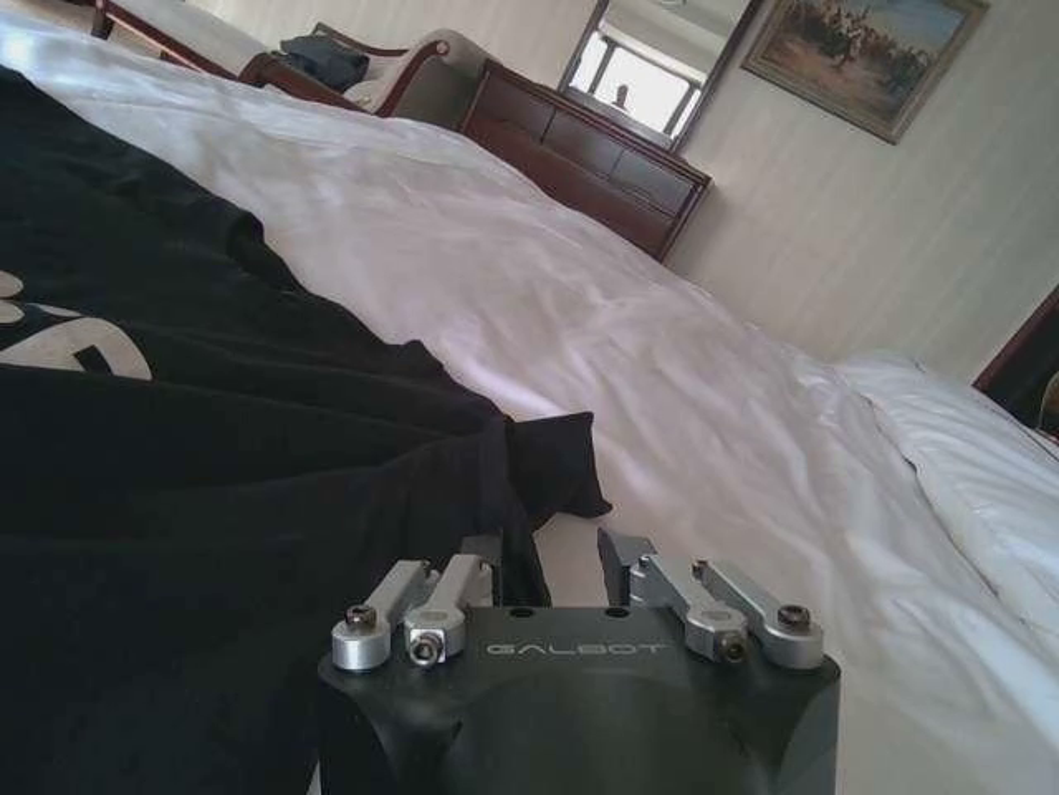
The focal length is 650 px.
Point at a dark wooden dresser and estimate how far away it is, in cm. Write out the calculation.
Location: (589, 164)
Endpoints: (477, 96), (686, 219)
Size in the image = sqrt((686 - 477)**2 + (219 - 96)**2) = 243 px
Actual size ~ 112.4 cm
Depth = focal length * actual size / size in the image = 650 * 112.4 / 243 = 300.7 cm
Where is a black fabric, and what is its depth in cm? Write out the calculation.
Location: (336, 65)
Endpoints: (285, 39), (363, 79)
Size in the image = sqrt((363 - 285)**2 + (79 - 39)**2) = 88 px
Actual size ~ 41.9 cm
Depth = focal length * actual size / size in the image = 650 * 41.9 / 88 = 309.5 cm
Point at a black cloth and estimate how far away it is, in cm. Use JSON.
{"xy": [225, 459], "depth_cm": 24.4}
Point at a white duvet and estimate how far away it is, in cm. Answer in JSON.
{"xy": [740, 451], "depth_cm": 56.1}
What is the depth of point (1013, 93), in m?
2.78
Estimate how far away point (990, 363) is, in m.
3.02
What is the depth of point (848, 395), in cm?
104.7
